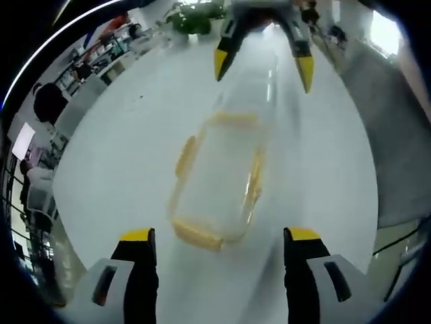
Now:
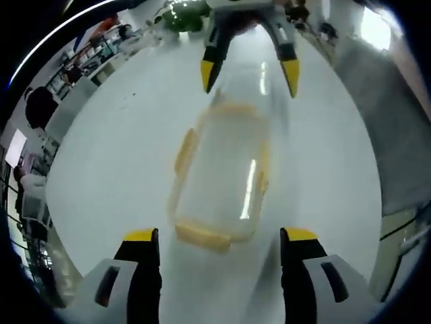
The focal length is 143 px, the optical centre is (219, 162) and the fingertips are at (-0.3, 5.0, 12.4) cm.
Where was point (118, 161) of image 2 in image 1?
[124, 161]
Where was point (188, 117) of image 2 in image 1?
[192, 123]
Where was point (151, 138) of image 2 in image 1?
[156, 141]
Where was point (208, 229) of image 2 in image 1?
[203, 230]
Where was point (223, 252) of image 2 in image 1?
[217, 252]
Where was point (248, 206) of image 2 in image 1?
[242, 209]
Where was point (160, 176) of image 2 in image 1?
[163, 179]
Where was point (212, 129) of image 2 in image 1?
[213, 136]
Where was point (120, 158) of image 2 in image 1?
[126, 159]
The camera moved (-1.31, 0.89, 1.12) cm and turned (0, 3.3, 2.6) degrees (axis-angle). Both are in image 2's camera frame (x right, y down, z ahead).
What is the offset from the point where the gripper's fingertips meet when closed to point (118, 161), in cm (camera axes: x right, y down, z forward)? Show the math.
Same point in image 1: (124, 161)
Lens distortion: too large to triangulate
Depth by eye: about 22.3 cm
Right of the camera: about -19.4 cm
Down from the camera: about -0.2 cm
From the fingertips = (right, down, depth) - fingertips = (-19.4, -0.2, 22.3) - (-0.3, 5.0, 12.4) = (-19.1, -5.2, 9.9) cm
Between the fingers? no
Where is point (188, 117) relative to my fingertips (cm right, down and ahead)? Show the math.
Same point in image 1: (192, 123)
Lens distortion: small
With the camera's turn undone = (192, 123) rotated by (0, -3.3, -2.6) degrees = (182, 124)
Shift in y = 124 - 117 = 7 px, too small to triangulate
Depth by eye: about 23.4 cm
Right of the camera: about -5.3 cm
Down from the camera: about -7.7 cm
From the fingertips = (right, down, depth) - fingertips = (-5.3, -7.7, 23.4) - (-0.3, 5.0, 12.4) = (-5.0, -12.7, 11.0) cm
Between the fingers? no
